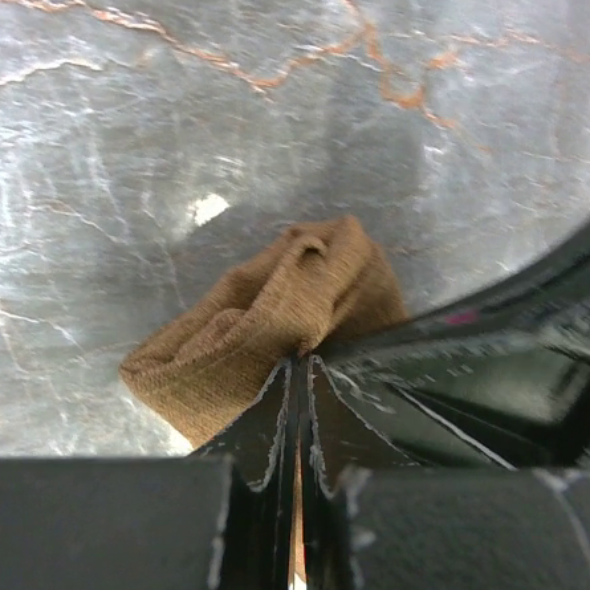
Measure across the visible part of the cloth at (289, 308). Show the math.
True size ≈ 8.0 cm
Edges: (142, 400), (382, 251)
Apparent size = √((382 - 142)² + (400 - 251)²) = 282 px
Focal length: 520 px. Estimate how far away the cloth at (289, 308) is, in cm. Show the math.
Depth = focal length × true size / apparent size = 520 × 8.0 / 282 = 14.8 cm
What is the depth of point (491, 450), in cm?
13.2
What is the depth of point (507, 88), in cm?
17.9
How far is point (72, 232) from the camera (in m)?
0.136
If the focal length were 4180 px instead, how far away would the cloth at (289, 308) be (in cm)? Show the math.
Depth = focal length × true size / apparent size = 4180 × 8.0 / 282 = 118.6 cm
